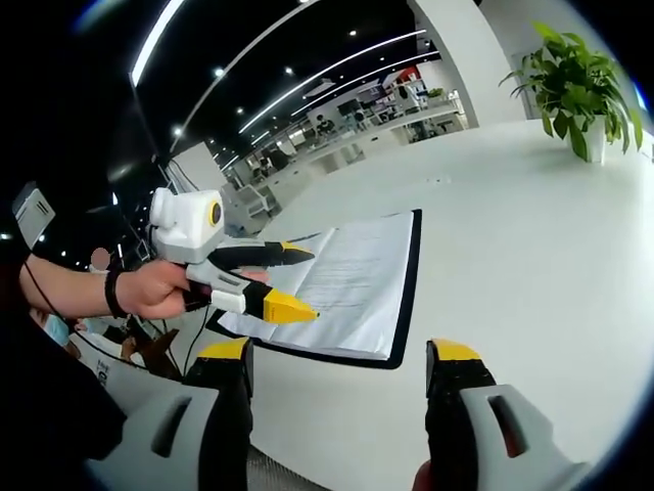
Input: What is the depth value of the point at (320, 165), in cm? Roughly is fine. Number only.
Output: 291
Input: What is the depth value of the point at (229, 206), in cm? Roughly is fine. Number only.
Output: 357
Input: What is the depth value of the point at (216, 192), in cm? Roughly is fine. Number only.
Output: 20
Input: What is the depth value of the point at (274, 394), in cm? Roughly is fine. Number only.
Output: 22
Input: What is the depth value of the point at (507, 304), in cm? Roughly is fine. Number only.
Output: 17
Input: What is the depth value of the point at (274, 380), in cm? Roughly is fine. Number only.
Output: 24
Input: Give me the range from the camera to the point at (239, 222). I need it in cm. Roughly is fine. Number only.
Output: 370
